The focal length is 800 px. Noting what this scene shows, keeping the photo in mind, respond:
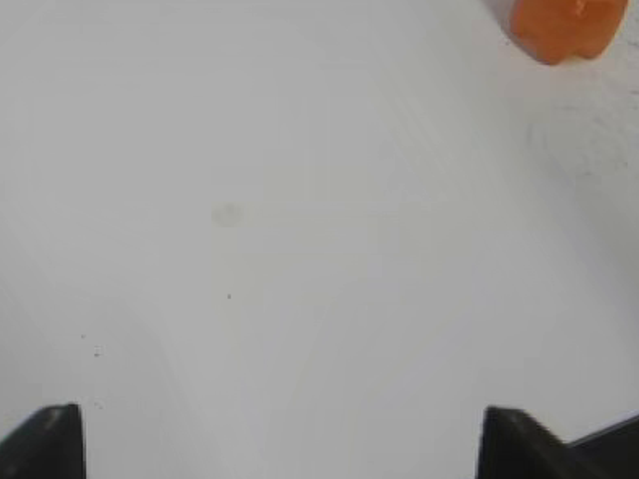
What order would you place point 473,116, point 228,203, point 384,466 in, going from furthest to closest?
point 473,116
point 228,203
point 384,466

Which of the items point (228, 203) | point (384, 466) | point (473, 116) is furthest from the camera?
point (473, 116)

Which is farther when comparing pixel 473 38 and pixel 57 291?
pixel 473 38

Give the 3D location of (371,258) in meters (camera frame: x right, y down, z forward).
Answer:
(0.025, 0.010, 0.396)

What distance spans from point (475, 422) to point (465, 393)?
0.54 inches

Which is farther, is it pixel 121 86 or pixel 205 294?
pixel 121 86

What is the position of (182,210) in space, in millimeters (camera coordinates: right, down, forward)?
(-68, -15, 396)

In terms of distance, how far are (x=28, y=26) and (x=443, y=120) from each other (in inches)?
9.54

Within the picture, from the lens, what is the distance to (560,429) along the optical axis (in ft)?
1.19

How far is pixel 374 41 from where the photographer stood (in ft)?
1.57

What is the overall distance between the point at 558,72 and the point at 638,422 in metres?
0.21

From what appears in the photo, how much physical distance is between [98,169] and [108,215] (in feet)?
0.10

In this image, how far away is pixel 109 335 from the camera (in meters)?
0.35

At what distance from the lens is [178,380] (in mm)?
345

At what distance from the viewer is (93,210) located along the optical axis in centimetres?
38.9

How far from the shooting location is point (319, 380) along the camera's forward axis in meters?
0.36

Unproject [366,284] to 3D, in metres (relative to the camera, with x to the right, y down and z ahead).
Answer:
(0.023, 0.022, 0.388)

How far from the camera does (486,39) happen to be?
49.3cm

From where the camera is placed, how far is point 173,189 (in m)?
0.40

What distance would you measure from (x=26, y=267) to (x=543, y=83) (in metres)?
0.31

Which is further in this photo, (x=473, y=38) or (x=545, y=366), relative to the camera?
(x=473, y=38)

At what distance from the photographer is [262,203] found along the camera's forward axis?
15.95 inches

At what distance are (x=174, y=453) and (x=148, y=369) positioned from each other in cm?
4.0
